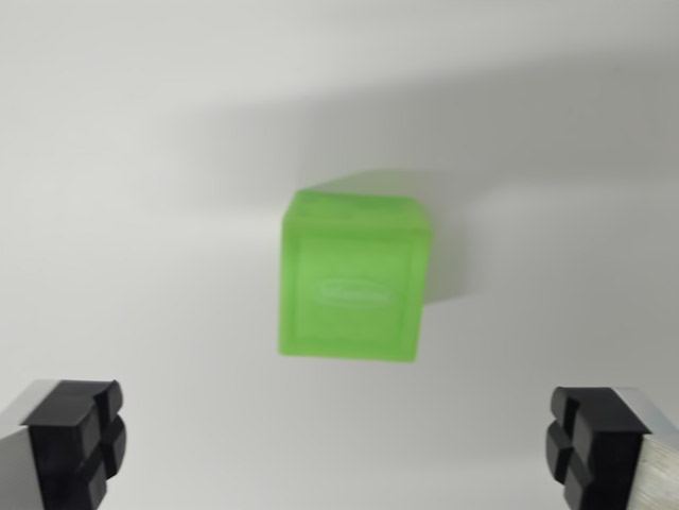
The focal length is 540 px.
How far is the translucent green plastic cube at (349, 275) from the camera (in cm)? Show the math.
Actual span ≈ 5.2 cm
Endpoints: (281, 271), (424, 280)
Span in the image = √((424 − 281)² + (280 − 271)²) = 143 px
Depth = focal length × actual span ÷ span in the image = 540 × 5.2 ÷ 143 = 19.6 cm
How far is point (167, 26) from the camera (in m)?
0.22
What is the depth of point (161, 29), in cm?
22.2
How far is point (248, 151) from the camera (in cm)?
23.5
